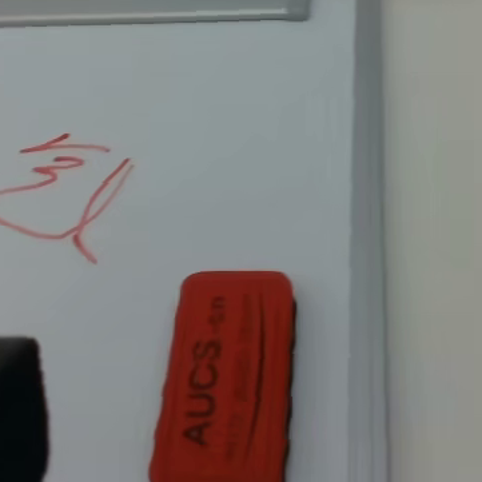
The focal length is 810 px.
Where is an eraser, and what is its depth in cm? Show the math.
Pixel: (224, 377)
Opposite edges: (167, 373), (291, 382)
Size in the image = √((291 − 167)² + (382 − 373)²) = 124 px
Physical size ≈ 5.8 cm
Depth = focal length × physical size ÷ size in the image = 810 × 5.8 ÷ 124 = 37.9 cm
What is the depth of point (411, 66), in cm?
53.6
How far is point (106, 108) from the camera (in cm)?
52.5
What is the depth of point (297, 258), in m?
0.44
